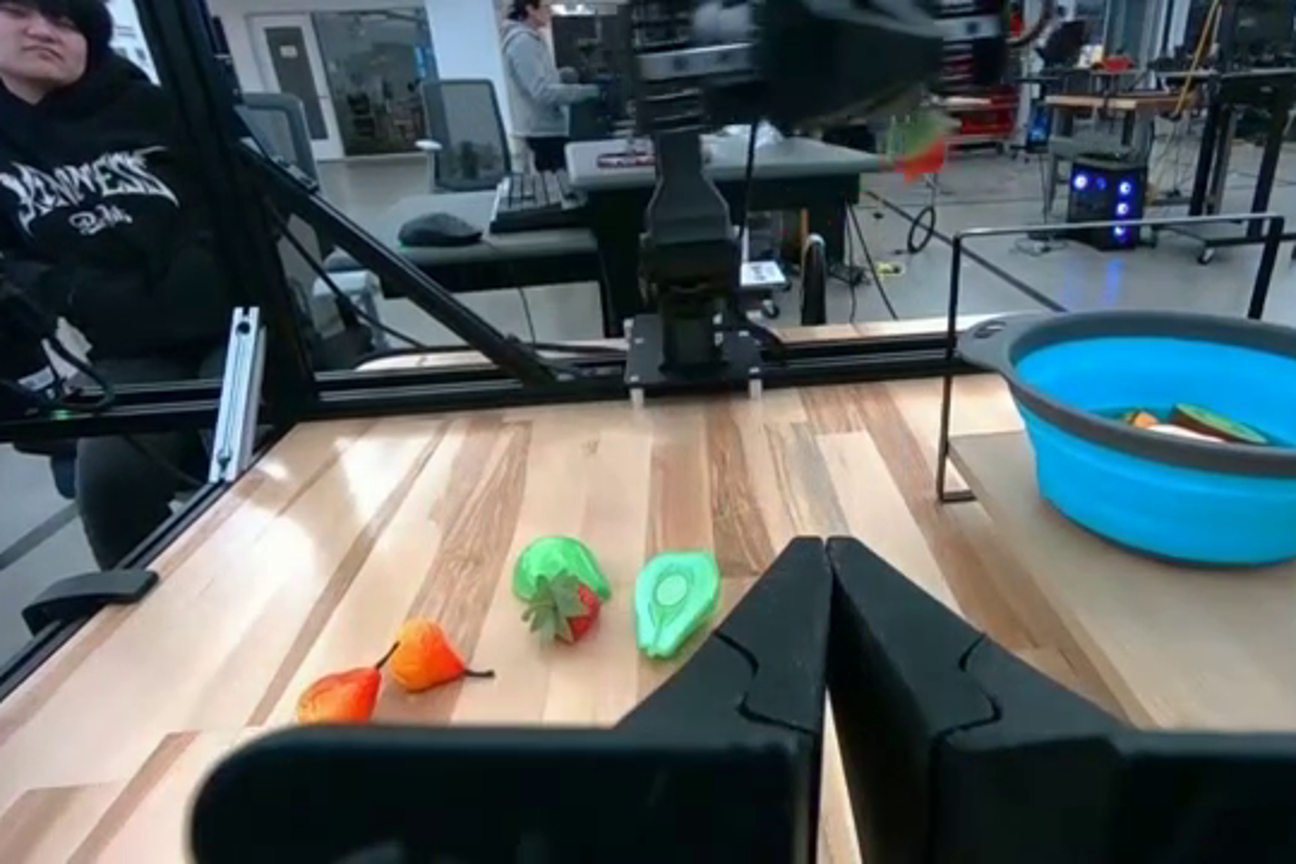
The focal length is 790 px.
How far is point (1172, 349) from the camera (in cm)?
47.4
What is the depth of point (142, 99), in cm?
119.4
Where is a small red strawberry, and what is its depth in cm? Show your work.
Location: (562, 613)
Endpoints: (531, 598), (595, 619)
Span in pixels = √((595 - 531)² + (619 - 598)²) = 67 px
Actual span ≈ 3.6 cm
Distance from the camera = focal length × actual span / span in pixels = 790 × 3.6 / 67 = 42.4 cm
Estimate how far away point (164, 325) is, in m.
1.332
